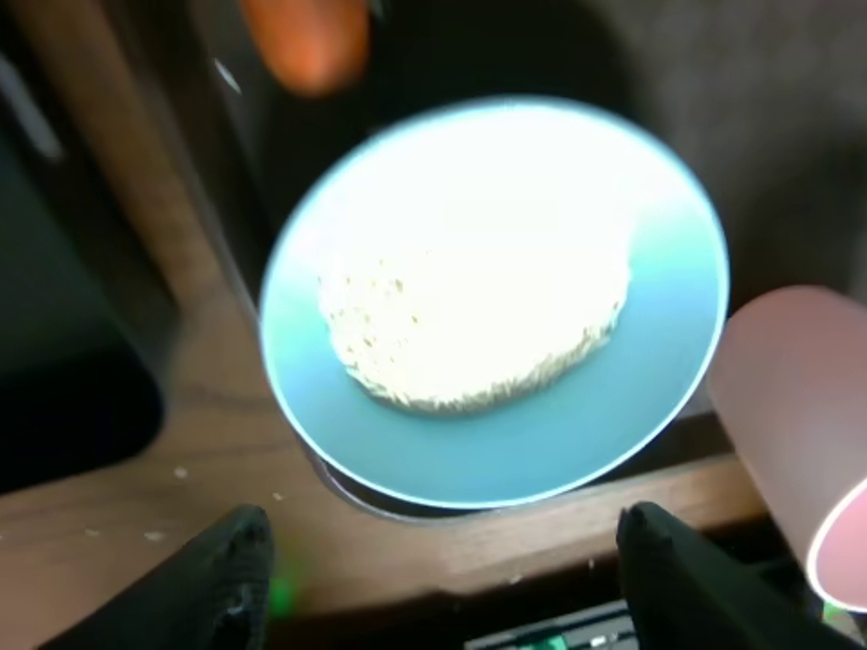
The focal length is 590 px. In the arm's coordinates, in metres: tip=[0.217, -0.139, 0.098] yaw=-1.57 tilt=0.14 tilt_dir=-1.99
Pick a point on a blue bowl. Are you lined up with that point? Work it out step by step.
Blue bowl: at (486, 297)
Going straight down, the gripper lands at: (403, 283)
Error right in the picture ≈ 0.026 m
Error up in the picture ≈ -0.006 m
Picture right, in the arm's axes = (cos(yaw), sin(yaw)) = (cos(-1.57), sin(-1.57)) = (0.001, -1.000)
Picture up, in the arm's axes = (-sin(yaw), cos(yaw)) = (1.000, 0.001)
Move = error right · picture right + error up · picture up = 0.026 · (0.001, -1.000) + (-0.006) · (1.000, 0.001) = (-0.006, -0.026) m
Goal = tip + move = (0.217, -0.139) + (-0.006, -0.026) = (0.211, -0.165) m
Distance to move = √((-0.006)² + (-0.026)²) = 0.027 m
Lined up (within 0.02 m)? 0.027 ≥ 0.02, so no
